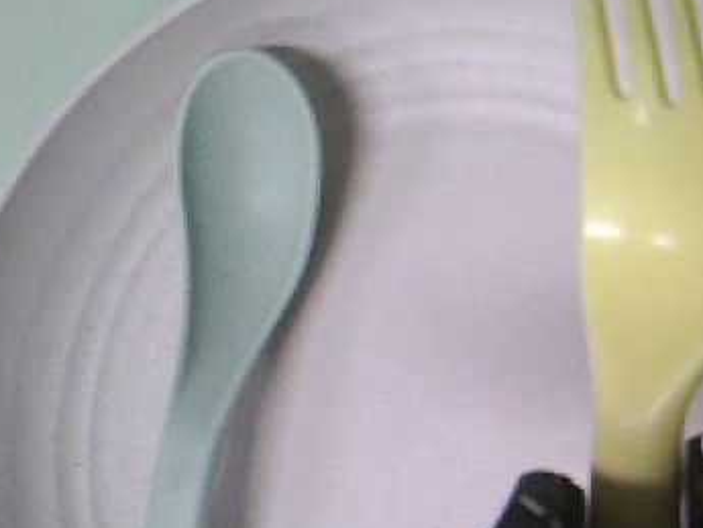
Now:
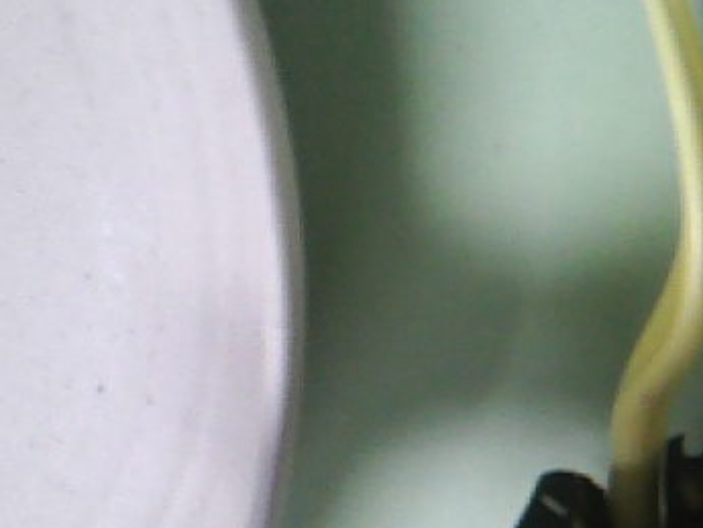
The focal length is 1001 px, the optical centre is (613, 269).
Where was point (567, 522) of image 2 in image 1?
on the gripper
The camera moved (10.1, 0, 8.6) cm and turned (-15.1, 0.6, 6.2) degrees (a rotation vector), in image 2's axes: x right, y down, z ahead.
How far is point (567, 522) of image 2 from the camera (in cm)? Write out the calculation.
Same point in image 1: it moves with the camera, so can't triangulate
Depth by eye ~ 9.8 cm
